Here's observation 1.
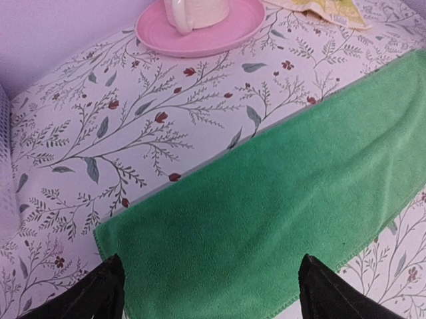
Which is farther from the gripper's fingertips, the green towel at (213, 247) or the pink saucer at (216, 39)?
pink saucer

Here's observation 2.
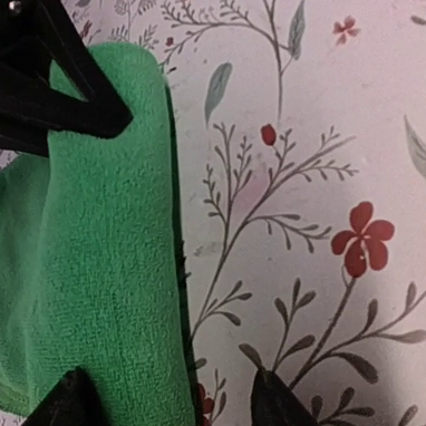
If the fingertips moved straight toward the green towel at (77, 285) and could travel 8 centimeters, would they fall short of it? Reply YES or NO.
NO

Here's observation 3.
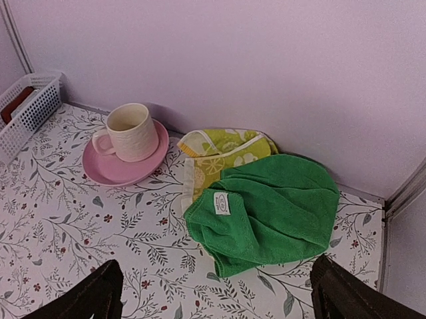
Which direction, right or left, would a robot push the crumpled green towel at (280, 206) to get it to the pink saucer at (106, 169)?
left

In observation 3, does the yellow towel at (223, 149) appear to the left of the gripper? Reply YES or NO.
NO

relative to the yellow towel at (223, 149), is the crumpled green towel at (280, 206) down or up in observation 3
down

